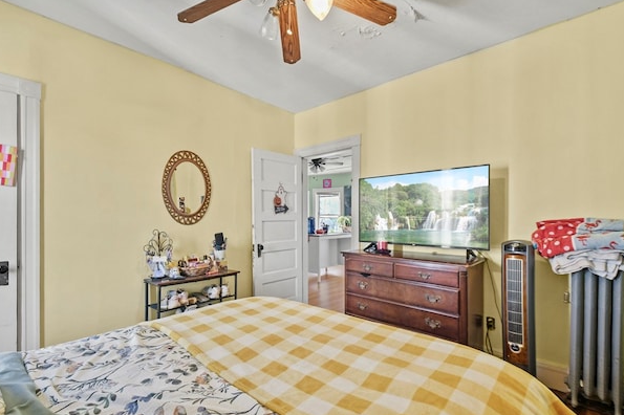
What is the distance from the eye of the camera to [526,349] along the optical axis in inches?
82.4

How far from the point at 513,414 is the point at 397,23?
2384 millimetres

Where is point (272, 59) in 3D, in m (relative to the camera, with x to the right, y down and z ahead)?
(-0.37, -1.35, 2.77)

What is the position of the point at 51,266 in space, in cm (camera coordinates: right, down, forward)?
(-195, 45, 220)

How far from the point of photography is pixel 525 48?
244cm

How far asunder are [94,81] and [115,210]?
1072 millimetres

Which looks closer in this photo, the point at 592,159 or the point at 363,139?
the point at 592,159

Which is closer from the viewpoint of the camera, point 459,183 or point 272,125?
point 459,183

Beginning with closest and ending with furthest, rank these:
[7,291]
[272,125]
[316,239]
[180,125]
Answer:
[7,291] < [180,125] < [272,125] < [316,239]

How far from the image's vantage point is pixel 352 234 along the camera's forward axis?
3.52 metres

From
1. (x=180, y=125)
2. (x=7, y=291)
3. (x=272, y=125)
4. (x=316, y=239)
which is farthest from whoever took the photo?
(x=316, y=239)

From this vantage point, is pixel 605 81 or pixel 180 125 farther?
pixel 180 125

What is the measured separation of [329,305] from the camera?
434 cm

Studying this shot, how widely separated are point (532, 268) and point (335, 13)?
2.22 meters

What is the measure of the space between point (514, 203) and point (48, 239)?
3.61 m

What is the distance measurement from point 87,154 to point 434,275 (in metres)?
2.95

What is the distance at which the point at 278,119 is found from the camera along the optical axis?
4.01 meters

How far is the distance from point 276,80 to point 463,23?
1.75m

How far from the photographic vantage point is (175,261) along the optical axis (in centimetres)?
289

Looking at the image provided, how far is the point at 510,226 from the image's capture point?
249 centimetres

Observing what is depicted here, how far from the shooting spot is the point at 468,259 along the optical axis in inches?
97.1

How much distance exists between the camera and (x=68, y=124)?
7.62 feet

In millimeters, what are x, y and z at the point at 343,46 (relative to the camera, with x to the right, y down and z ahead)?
(259, -1346, 2560)
